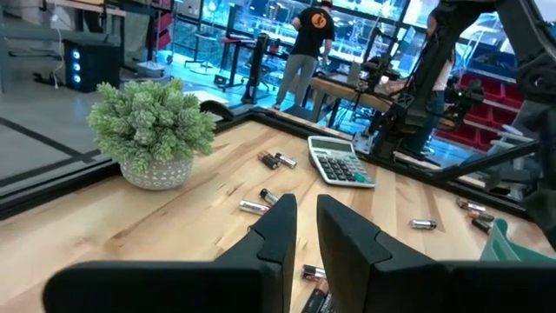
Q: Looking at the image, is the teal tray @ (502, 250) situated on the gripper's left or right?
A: right
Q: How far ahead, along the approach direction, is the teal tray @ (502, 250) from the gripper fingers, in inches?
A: 7.4
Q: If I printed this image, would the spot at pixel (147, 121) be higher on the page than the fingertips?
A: yes
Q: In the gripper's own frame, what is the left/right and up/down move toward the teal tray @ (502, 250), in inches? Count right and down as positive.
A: [10.3, 6.6]
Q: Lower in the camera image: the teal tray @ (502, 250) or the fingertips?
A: the teal tray @ (502, 250)
